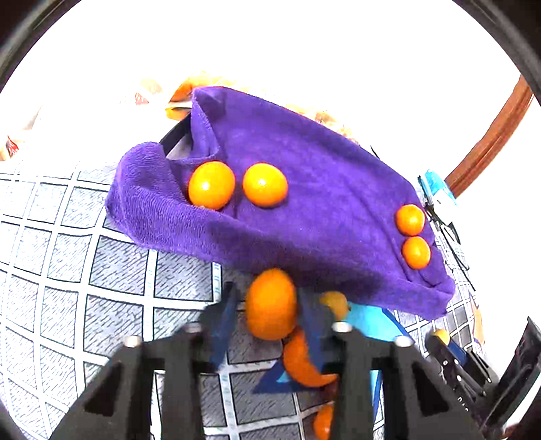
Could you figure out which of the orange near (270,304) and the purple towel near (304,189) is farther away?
purple towel
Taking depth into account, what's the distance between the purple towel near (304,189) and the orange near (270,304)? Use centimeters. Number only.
13.2
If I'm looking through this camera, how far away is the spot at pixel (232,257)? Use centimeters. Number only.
12.0
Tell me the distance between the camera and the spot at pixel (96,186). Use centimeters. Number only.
11.8
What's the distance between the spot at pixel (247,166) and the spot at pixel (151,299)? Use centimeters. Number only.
14.0
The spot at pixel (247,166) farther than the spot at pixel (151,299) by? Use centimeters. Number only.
8.3
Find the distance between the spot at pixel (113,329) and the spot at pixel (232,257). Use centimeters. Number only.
8.6
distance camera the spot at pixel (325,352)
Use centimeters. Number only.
6.7
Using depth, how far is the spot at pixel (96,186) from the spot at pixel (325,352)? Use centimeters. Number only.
18.0
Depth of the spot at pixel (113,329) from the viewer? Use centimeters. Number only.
8.5
